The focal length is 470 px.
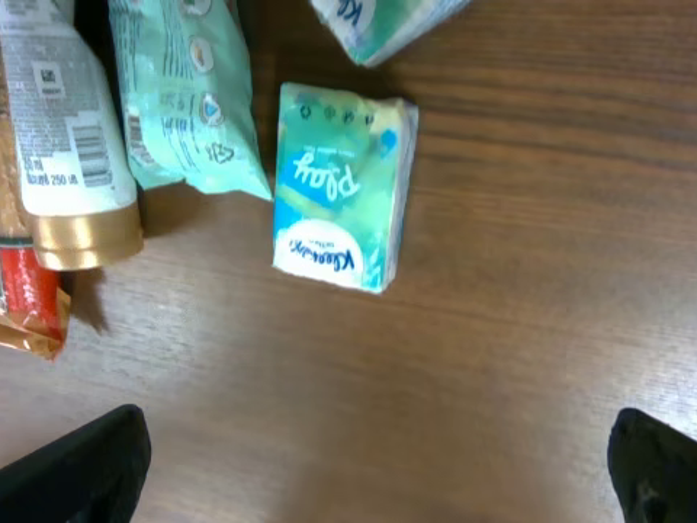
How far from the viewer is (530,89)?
0.18 metres

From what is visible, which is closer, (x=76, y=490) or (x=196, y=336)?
(x=76, y=490)

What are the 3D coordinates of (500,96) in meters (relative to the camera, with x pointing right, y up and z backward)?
(0.060, 0.065, -0.181)

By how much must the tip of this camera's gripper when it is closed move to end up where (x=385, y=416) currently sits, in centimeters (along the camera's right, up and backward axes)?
(1.4, -4.5, -14.7)

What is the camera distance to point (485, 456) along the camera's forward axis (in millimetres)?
229

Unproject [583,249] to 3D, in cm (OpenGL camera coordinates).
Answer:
(9.5, 0.5, -18.5)

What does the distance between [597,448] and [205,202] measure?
0.22 m

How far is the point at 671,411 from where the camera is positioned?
19.1cm

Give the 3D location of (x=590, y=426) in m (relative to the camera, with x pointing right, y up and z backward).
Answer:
(0.109, -0.074, -0.205)

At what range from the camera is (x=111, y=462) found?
3.38 inches

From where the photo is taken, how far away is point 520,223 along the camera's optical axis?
0.19 m

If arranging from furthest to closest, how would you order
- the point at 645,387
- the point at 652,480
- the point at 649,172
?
the point at 645,387
the point at 649,172
the point at 652,480

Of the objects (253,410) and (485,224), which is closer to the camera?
(485,224)

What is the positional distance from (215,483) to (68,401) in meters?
0.12

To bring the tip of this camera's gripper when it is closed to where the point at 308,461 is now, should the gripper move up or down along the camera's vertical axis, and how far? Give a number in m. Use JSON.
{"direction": "down", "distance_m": 0.079}

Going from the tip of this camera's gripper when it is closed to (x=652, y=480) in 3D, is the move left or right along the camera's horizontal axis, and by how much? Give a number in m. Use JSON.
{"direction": "right", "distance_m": 0.047}

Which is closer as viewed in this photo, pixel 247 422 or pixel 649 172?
pixel 649 172

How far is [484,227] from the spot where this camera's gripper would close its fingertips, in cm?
12.5

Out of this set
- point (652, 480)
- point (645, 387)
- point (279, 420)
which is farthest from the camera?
point (279, 420)

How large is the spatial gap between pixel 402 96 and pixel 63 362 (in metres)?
0.28

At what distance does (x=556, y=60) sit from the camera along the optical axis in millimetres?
170

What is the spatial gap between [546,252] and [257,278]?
14.0cm

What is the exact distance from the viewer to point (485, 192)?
7.59 inches

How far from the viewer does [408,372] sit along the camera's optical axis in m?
0.23

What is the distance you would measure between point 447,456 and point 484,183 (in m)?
0.14

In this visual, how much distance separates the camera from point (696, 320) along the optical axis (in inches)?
7.00

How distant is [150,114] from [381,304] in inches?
5.11
